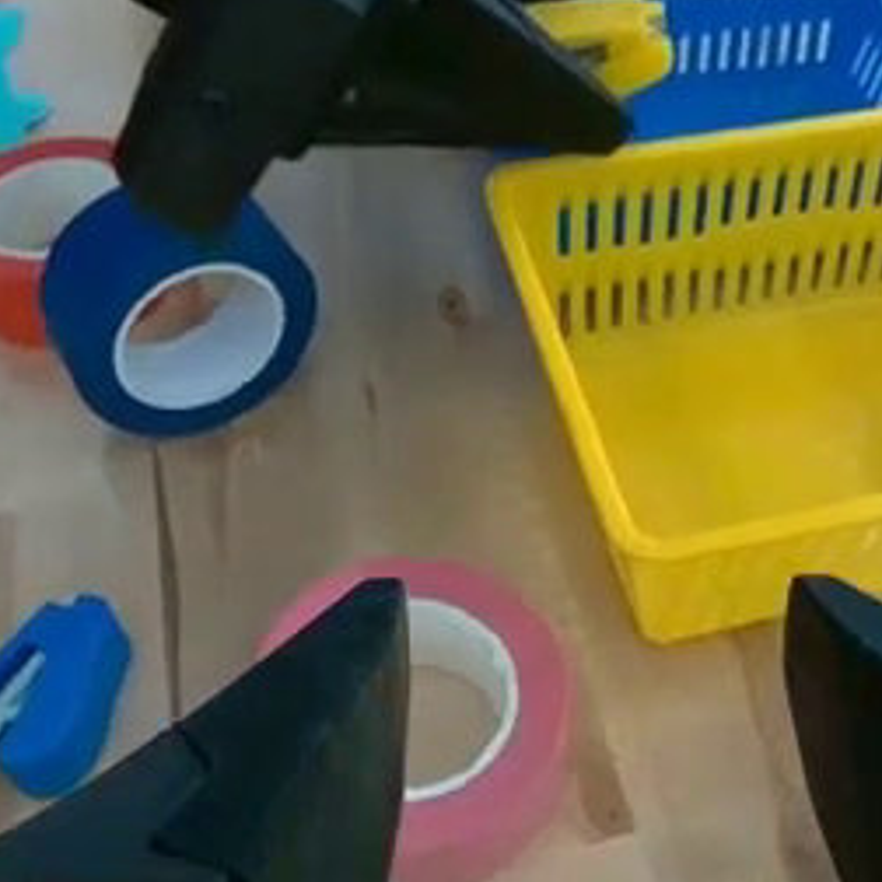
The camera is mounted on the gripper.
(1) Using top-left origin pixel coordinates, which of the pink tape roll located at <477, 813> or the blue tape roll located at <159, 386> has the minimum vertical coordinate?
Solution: The blue tape roll
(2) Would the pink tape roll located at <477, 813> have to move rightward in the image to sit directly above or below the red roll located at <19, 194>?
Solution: No
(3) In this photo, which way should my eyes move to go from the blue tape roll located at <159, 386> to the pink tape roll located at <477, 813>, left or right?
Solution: Right
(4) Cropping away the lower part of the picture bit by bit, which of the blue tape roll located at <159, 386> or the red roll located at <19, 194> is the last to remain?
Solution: The red roll
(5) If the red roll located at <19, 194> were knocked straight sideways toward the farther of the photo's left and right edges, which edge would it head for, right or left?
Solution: Right
